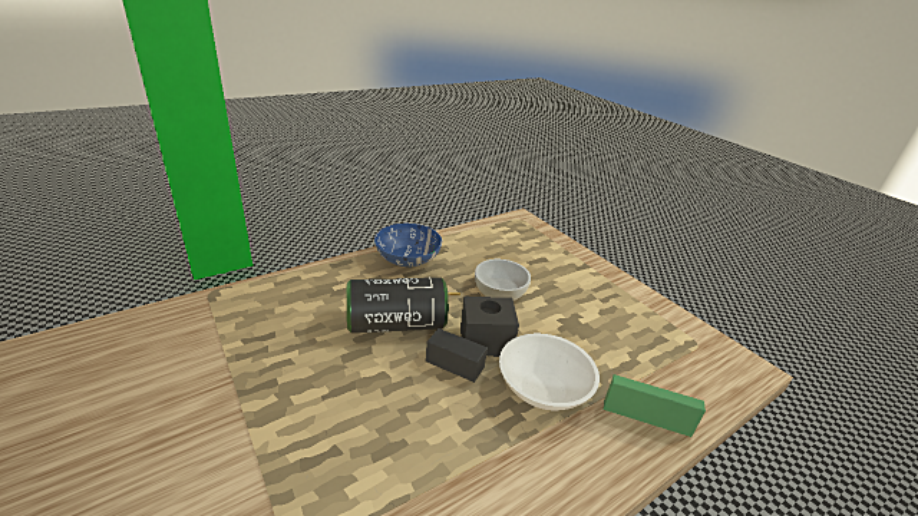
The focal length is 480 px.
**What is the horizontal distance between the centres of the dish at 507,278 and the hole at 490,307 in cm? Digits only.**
10.9

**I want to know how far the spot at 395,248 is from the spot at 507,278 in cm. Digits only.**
18.5

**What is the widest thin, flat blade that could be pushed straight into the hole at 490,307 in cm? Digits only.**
2.6

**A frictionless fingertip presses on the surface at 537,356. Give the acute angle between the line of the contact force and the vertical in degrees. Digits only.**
49

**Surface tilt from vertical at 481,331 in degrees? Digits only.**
1

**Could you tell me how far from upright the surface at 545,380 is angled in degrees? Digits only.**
89

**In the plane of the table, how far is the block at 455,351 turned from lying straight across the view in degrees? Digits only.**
26

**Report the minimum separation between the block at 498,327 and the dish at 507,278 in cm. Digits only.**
4.3

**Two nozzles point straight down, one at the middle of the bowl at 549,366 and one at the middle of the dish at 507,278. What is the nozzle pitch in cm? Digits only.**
19.0

